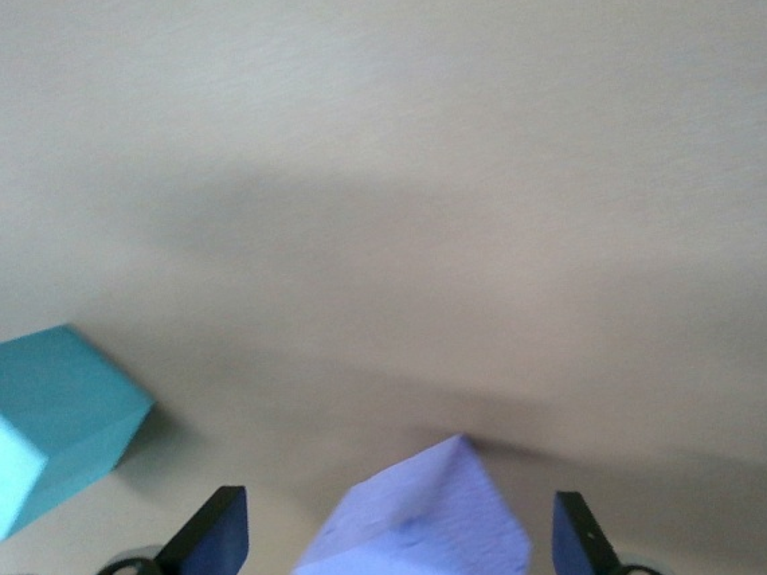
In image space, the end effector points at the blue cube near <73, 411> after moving up.
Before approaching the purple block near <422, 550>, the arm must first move 6 millimeters right and 17 millimeters down.
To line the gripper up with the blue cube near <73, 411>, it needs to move 152 millimeters left.
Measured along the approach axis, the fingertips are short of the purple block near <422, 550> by 11 millimeters.
